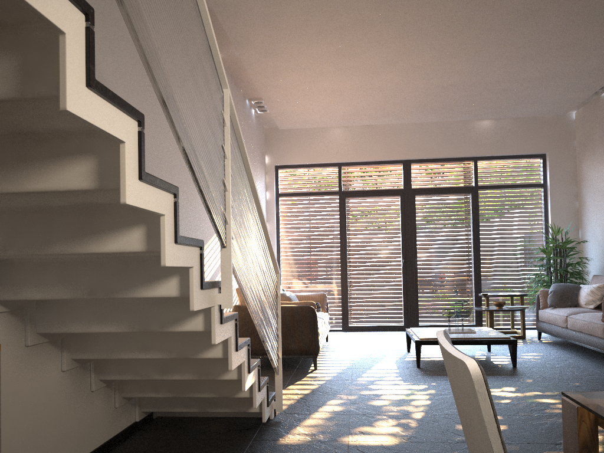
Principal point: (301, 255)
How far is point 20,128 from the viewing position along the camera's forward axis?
1.46 meters

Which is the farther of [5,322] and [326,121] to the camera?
[326,121]

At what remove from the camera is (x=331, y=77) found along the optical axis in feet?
21.0

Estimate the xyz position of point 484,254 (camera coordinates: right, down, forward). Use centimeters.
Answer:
(308, -1, 881)

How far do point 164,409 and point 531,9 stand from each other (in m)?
4.68

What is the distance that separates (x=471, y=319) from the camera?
8797 millimetres

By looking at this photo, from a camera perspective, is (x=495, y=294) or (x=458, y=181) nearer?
(x=495, y=294)

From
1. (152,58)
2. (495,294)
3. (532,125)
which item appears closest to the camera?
(152,58)

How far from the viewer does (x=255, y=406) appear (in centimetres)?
316

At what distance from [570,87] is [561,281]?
278cm

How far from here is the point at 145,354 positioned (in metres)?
2.68

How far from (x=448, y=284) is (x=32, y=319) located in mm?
7445

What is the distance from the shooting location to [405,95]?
7.13m

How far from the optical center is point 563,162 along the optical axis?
855cm

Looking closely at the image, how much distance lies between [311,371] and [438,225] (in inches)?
175

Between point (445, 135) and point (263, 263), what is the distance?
21.2 ft

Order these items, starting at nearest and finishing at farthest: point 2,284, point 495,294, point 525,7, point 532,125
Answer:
point 2,284
point 525,7
point 495,294
point 532,125

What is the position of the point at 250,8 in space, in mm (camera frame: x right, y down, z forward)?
(-463, -2215, 4690)

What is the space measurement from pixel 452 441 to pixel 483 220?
20.6 feet

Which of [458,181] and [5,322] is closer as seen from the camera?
[5,322]

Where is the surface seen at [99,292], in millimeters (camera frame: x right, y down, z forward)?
(-816, 149, 2104)

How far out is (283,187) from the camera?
920cm

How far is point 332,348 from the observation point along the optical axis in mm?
7068
